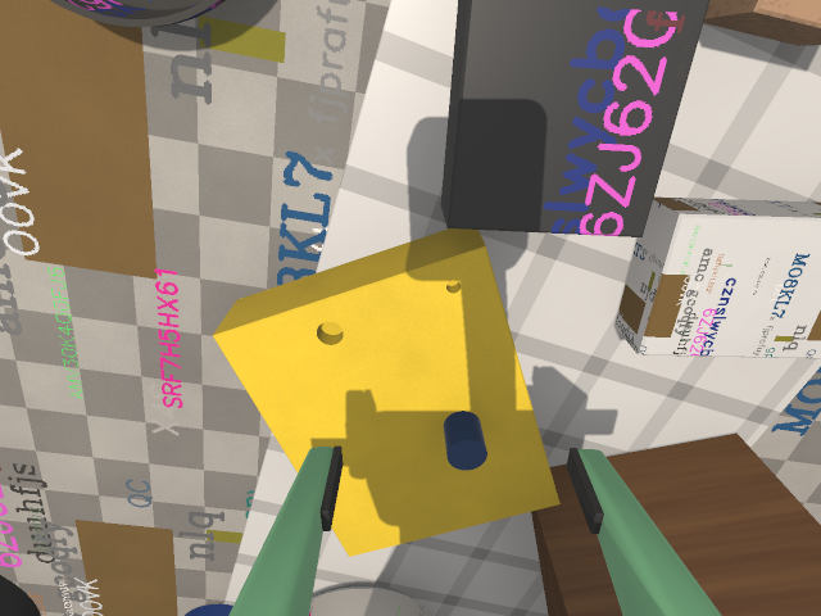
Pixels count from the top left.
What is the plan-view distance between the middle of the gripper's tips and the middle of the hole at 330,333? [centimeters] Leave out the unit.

3.8

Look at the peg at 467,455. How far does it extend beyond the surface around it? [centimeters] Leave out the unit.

1.5

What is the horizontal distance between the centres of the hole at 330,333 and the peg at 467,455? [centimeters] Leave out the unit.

5.9

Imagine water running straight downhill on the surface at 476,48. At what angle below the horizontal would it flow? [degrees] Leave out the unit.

0

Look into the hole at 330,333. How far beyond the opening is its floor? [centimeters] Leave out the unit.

0.6

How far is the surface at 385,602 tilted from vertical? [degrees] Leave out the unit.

0

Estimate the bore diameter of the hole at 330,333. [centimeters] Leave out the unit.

0.9

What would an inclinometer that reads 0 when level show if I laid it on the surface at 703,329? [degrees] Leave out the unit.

0

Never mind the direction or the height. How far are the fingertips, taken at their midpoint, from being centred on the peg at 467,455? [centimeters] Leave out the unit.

2.8

